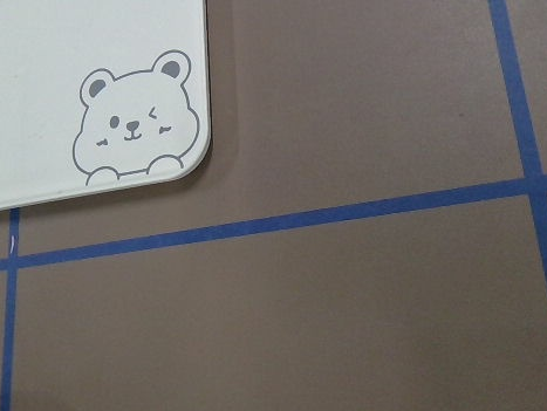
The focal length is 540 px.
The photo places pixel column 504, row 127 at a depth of 13.2 in.
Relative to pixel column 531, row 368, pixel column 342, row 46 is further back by 3.0 in.
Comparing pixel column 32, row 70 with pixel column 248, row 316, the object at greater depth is pixel column 32, row 70.
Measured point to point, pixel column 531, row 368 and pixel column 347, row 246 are 4.9 in apart.
